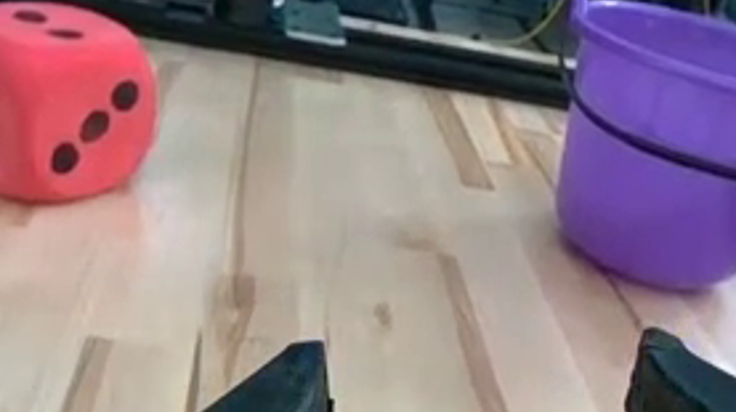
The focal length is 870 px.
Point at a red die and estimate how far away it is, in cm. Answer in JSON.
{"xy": [46, 73], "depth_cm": 40.1}
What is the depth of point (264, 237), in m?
0.456
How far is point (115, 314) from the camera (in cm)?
37.0
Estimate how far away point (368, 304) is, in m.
0.419
